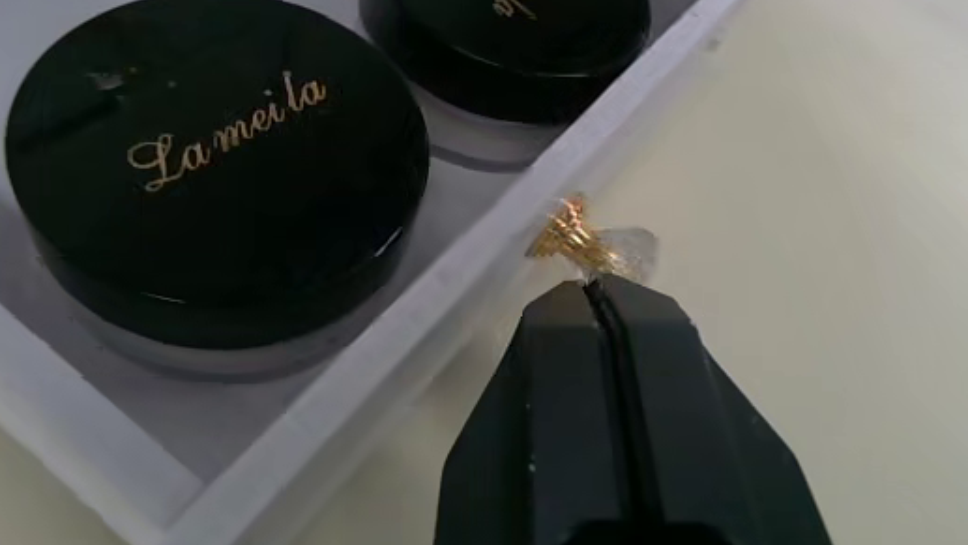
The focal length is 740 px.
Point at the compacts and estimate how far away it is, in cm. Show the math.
Position in the image: (220, 162)
Edge pixels: (8, 170), (427, 170)
Size in the image = 427 - 8 = 419 px
True size: about 5.3 cm
Depth = focal length * true size / size in the image = 740 * 5.3 / 419 = 9.4 cm
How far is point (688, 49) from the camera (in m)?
0.125
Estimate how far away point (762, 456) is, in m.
0.065
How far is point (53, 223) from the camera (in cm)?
8.8
